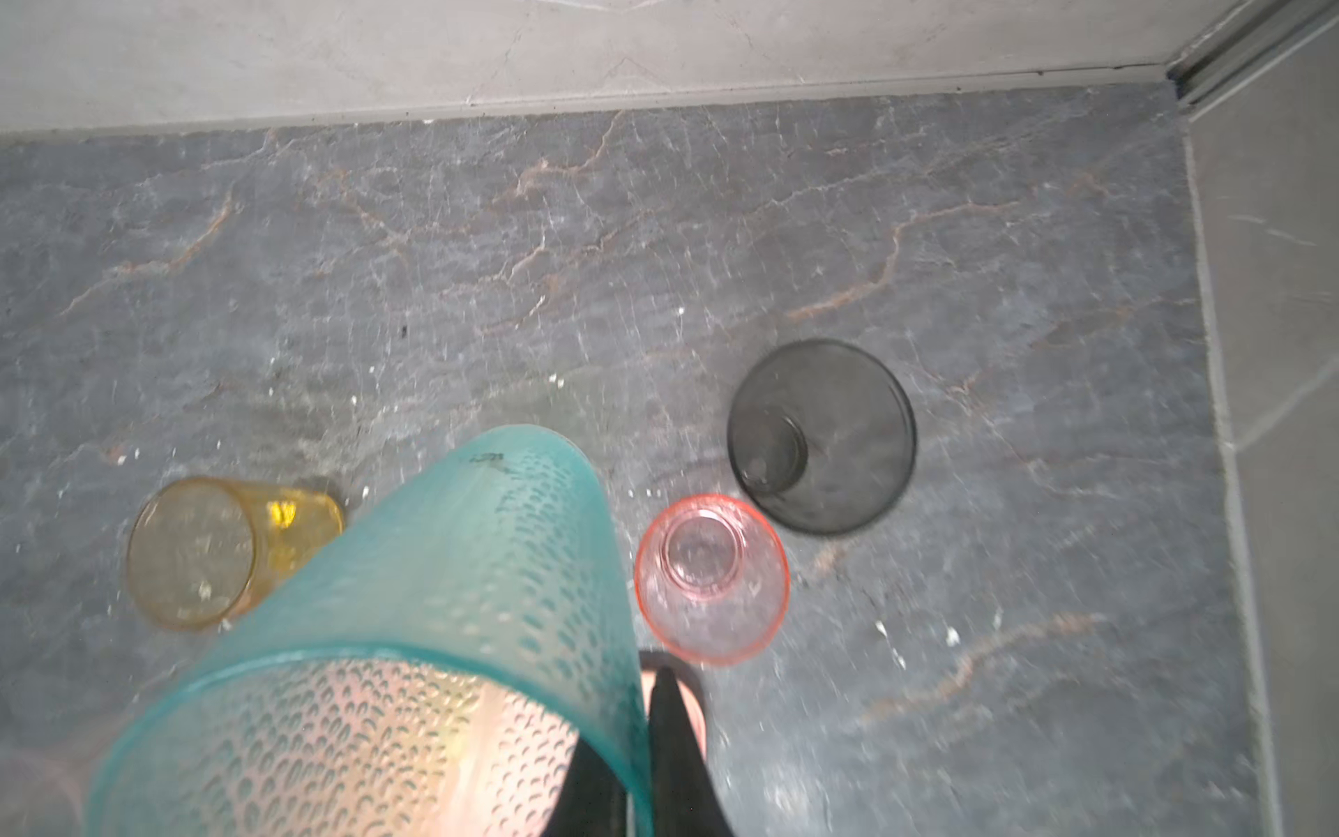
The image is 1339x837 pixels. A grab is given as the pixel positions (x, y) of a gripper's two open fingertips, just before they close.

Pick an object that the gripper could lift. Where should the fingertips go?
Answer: [[630, 534], [671, 555]]

